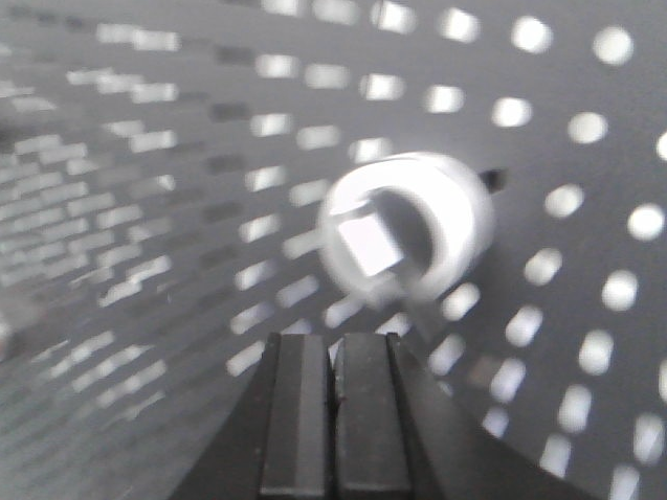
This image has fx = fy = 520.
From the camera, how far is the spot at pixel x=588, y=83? 11.5 cm
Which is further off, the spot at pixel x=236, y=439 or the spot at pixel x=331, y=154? The spot at pixel x=331, y=154
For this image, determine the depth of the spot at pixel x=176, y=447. 22.0 cm
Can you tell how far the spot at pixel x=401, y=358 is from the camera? 10.1 cm
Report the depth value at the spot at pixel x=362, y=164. 14.8 cm
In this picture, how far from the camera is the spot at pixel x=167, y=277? 19.5 cm
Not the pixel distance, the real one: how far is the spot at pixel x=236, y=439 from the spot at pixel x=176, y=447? 16.1 cm
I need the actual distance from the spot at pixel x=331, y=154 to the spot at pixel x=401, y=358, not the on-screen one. 7.0 cm
